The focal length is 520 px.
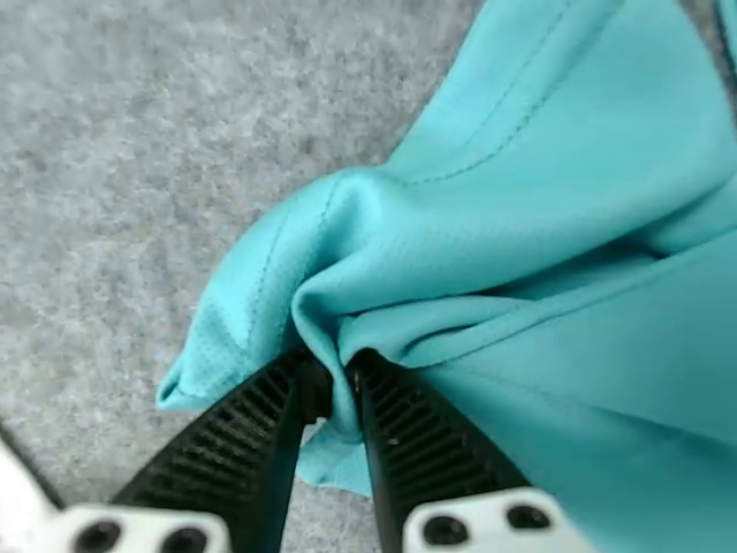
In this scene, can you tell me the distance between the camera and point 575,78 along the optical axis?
0.11m

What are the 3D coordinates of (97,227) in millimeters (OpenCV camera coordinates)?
(-62, -10, 126)

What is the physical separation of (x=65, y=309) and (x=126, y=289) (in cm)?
1.7

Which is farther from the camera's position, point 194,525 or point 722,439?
point 722,439

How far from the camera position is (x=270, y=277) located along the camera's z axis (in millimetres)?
124

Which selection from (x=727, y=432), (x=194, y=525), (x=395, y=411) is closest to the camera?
(x=194, y=525)

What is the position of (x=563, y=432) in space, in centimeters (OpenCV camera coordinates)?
(5.2, 4.1, 13.2)

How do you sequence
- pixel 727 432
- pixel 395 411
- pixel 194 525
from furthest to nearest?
pixel 727 432, pixel 395 411, pixel 194 525

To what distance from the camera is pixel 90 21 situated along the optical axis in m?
0.12

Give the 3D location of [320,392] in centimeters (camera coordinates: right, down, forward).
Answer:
(-0.8, 2.9, 12.3)

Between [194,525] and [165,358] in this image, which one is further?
[165,358]

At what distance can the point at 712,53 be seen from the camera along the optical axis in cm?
11.0

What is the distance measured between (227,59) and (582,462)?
12.9 cm

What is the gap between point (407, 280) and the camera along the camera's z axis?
0.399 ft

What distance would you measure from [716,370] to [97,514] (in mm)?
131

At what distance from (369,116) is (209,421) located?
0.07 meters

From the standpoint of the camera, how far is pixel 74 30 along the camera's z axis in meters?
0.12

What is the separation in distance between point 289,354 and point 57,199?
0.219 feet

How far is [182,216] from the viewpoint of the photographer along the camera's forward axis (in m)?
0.12

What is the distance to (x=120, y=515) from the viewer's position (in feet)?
0.24

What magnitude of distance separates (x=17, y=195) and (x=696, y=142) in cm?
15.5

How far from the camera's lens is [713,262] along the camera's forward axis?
0.12 m
